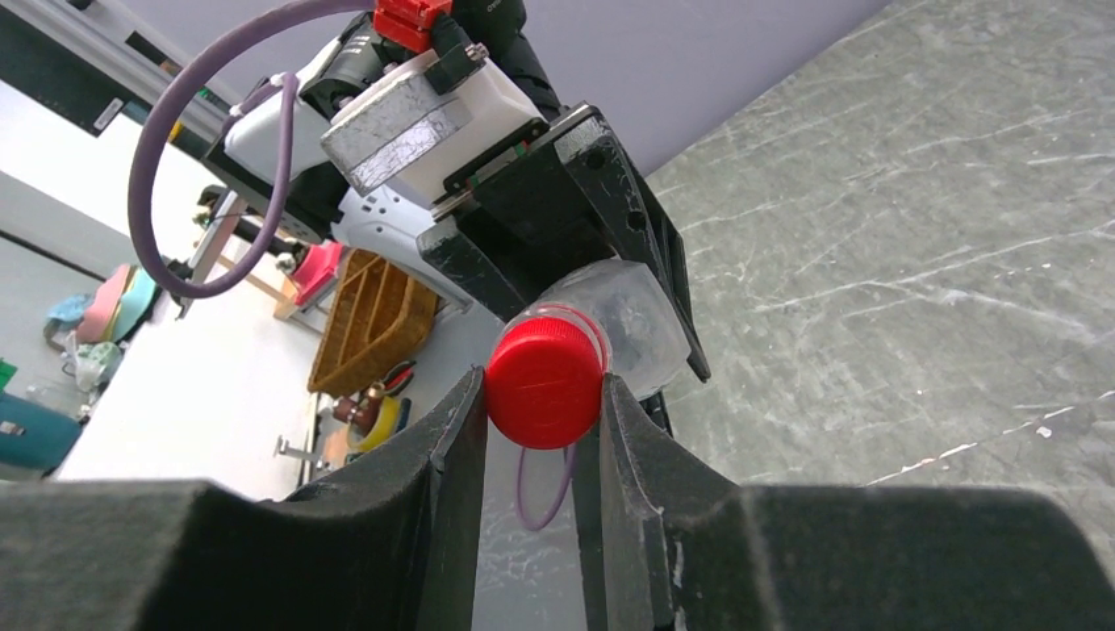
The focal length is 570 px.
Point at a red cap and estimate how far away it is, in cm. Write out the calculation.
Location: (543, 387)
Endpoints: (539, 449), (549, 316)
Size in pixels = sqrt((549 - 539)**2 + (449 - 316)**2) = 133 px
True size ~ 3.3 cm
Distance from the camera = focal length * true size / size in pixels = 570 * 3.3 / 133 = 14.1 cm
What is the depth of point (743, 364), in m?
0.539
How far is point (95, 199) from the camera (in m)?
2.969
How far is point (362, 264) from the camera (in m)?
1.221
